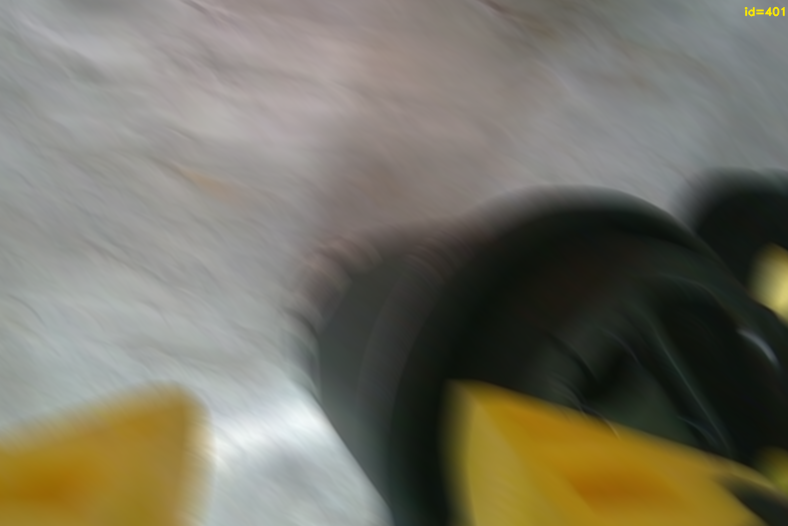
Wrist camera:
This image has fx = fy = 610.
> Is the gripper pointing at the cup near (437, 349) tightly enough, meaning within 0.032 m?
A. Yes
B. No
A
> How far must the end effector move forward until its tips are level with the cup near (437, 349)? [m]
0.013 m
